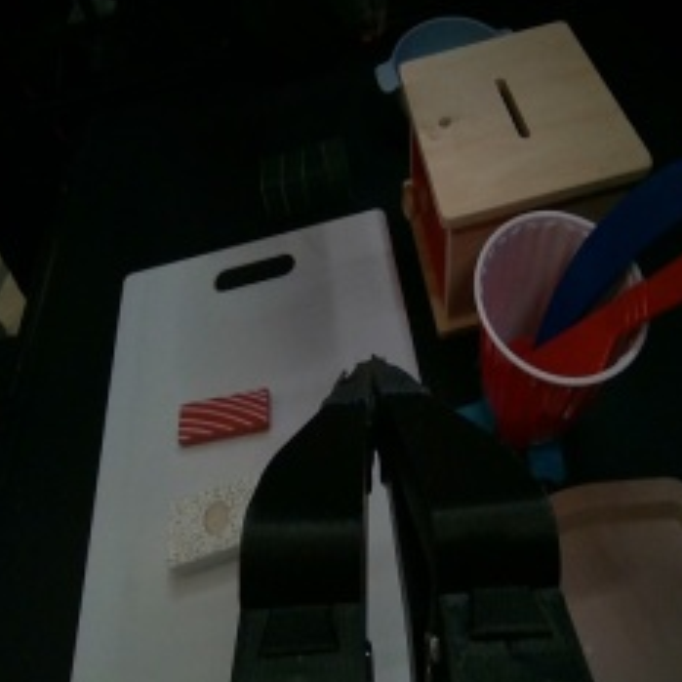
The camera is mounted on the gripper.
Prompt: i need the depth for the spot at <648, 235>
(A) 9.5 inches (B) 35.7 inches (C) 18.4 inches (D) 69.3 inches
Response: A

Prompt: i need the depth for the spot at <610, 273>
(A) 10.2 inches (B) 17.1 inches (C) 6.1 inches (D) 28.6 inches
Response: A

Prompt: i need the depth for the spot at <253, 352>
(A) 4.0 inches (B) 32.3 inches (C) 8.1 inches (D) 16.1 inches
Response: D

Prompt: i need the depth for the spot at <665, 302>
(A) 5.9 inches (B) 8.7 inches (C) 4.0 inches (D) 12.9 inches
Response: B

Prompt: i need the depth for the spot at <405, 270>
(A) 27.8 inches (B) 6.2 inches (C) 10.2 inches (D) 16.8 inches
Response: D

